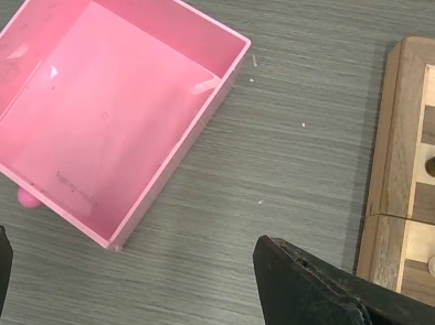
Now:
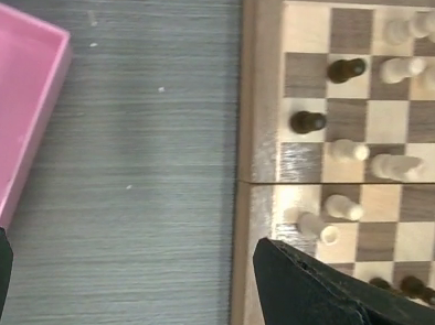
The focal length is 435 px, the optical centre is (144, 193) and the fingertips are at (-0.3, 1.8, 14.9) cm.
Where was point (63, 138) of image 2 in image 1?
[210, 148]
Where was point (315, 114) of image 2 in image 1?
out of view
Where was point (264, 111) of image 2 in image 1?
[401, 150]
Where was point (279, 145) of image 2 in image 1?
[414, 184]
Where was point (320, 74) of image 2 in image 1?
out of view
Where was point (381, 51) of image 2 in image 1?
out of view
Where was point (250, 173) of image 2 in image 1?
[381, 204]
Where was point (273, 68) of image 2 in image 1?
[413, 116]
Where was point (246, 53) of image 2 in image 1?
[386, 105]
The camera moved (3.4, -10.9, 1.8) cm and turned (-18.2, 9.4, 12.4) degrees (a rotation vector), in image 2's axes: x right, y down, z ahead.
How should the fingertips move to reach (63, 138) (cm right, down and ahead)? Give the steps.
In image 1: (210, 148)
Lens distortion: small
Corrected for the turn = (210, 148) rotated by (18.2, -9.4, -12.4) degrees = (113, -6)
Parallax in y = -6 − 138 = -144 px
Pixels from centre = -6 − 193 = -199 px
Depth = (focal length × move down − pixels from centre × move ahead) ÷ parallax = (435 × (-10.9) − (-199) × 1.8) ÷ (-144) = (-4741.5 − (-358.2)) ÷ (-144) = -4383.3 ÷ (-144) = 30.4 cm
Right of the camera = (x − centre x) × depth ÷ focal length = (63 − 144) × 30.4 ÷ 435 = -5.7 cm
Down from the camera = (y − centre y) × depth ÷ focal length = (138 − 193) × 30.4 ÷ 435 = -3.8 cm
Offset = (right, down, depth) − fingertips = (-5.7, -3.8, 30.4) − (-0.3, 1.8, 14.9) = (-5.4, -5.6, 15.5) cm
Between the fingers? no
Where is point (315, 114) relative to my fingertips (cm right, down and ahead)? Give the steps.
In image 1: out of view, so can't triangulate
Estimated depth ≈ 26.8 cm
Right of the camera = (x − centre x) × depth ÷ focal length = (315 − 144) × 26.8 ÷ 435 = 10.5 cm
Down from the camera = (y − centre y) × depth ÷ focal length = (114 − 193) × 26.8 ÷ 435 = -4.9 cm
Offset = (right, down, depth) − fingertips = (10.5, -4.9, 26.8) − (-0.3, 1.8, 14.9) = (10.8, -6.7, 11.9) cm
Between the fingers? no
